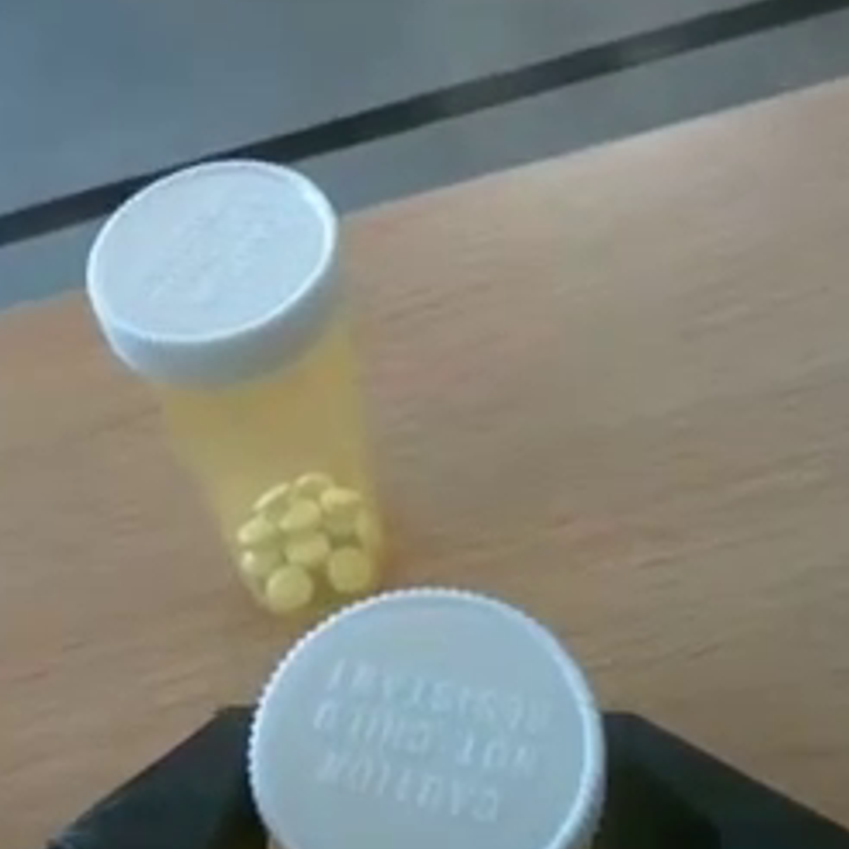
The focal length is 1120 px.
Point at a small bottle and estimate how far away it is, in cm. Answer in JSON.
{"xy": [212, 270], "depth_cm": 11.3}
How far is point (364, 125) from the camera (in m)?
1.757
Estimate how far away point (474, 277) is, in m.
0.191
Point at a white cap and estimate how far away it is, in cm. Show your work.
Location: (426, 747)
Edges: (250, 764), (602, 764)
Size in pixels = 602 − 250 = 352 px
True size ≈ 2.7 cm
Depth = focal length × true size ÷ size in pixels = 1120 × 2.7 ÷ 352 = 8.6 cm
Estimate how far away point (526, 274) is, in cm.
19.0
